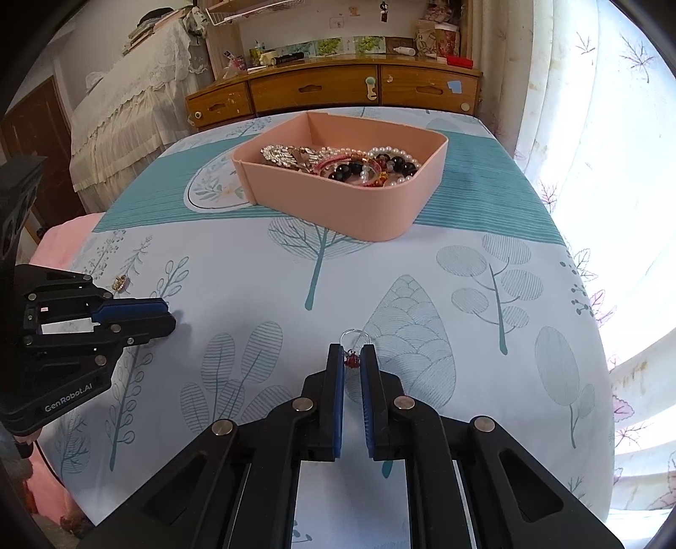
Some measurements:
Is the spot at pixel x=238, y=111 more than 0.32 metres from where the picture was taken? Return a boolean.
True
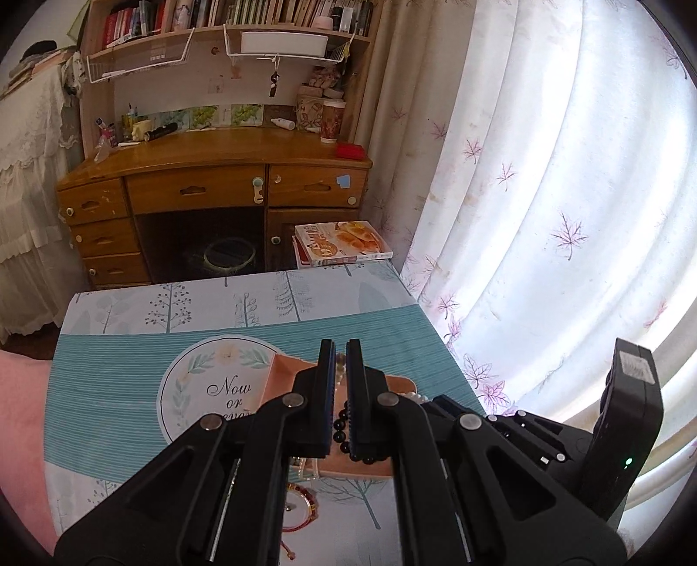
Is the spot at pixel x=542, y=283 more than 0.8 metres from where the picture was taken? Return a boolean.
False
